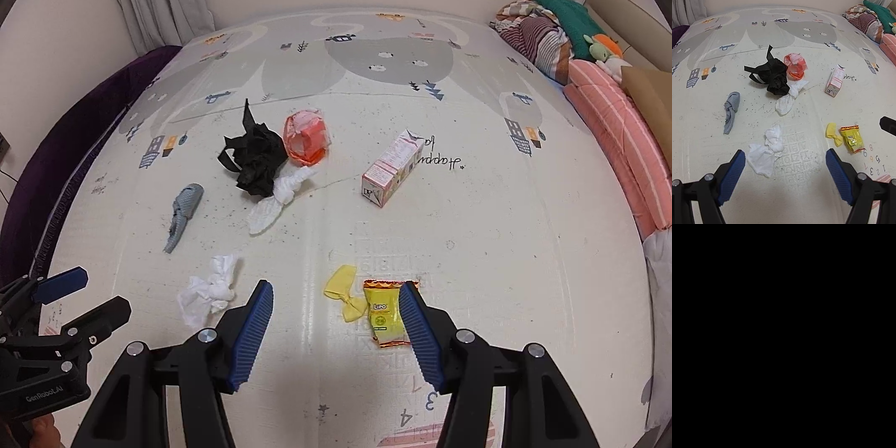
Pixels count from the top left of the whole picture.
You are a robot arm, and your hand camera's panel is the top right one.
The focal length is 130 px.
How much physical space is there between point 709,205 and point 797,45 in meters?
0.59

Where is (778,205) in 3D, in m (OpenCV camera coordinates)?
(-0.014, 0.214, 0.236)

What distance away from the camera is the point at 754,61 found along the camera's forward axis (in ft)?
1.44

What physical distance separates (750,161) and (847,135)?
0.849 feet

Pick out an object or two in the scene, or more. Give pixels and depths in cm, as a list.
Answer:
- twisted yellow wrapper [833,133]: 32.9 cm
- knotted grey cloth strip [731,111]: 32.0 cm
- twisted white paper towel [790,99]: 35.8 cm
- small pink drink carton [835,80]: 36.8 cm
- crumpled white tissue [767,151]: 27.2 cm
- crumpled orange-red plastic bag [795,66]: 38.0 cm

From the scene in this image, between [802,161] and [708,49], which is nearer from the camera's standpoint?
[802,161]

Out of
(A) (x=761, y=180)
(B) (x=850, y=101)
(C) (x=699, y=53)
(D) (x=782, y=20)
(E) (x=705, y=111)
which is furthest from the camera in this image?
(D) (x=782, y=20)

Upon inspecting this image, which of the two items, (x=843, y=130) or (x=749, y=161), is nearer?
(x=749, y=161)

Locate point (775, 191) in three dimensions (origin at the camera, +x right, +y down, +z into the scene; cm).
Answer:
(-1.9, 18.2, 25.3)

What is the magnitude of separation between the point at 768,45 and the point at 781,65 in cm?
23.4

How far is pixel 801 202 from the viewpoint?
0.793 ft

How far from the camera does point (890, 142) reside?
13.22 inches

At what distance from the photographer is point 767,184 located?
0.26 m

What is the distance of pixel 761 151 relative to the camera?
0.912 feet

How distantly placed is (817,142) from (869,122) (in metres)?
0.21

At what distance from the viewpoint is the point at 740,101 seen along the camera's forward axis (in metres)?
0.36

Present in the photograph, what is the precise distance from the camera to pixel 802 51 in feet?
1.62

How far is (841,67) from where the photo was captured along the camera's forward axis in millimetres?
402
